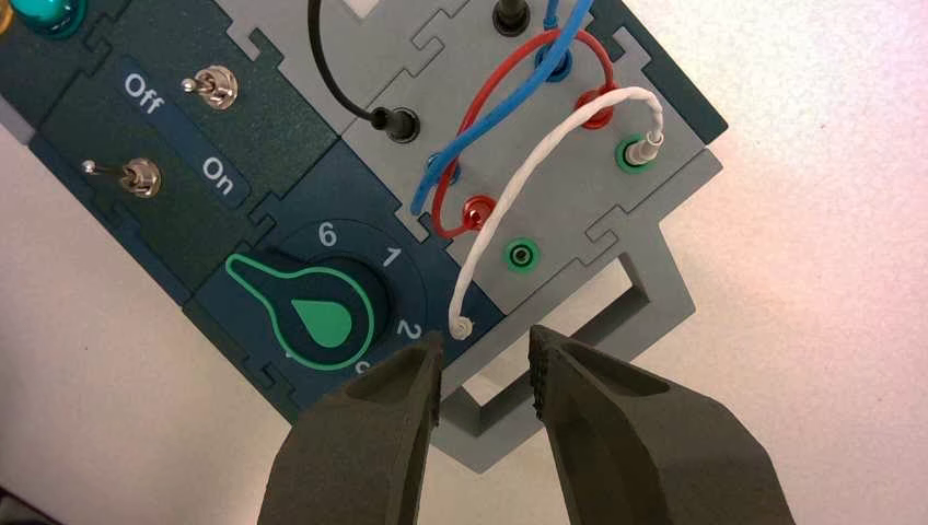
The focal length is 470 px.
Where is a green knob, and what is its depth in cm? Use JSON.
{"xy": [317, 317], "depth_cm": 18.0}
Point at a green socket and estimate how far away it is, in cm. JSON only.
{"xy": [623, 161], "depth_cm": 17.4}
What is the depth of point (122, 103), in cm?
19.7
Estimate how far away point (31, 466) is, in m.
0.354
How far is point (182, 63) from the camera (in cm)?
19.0
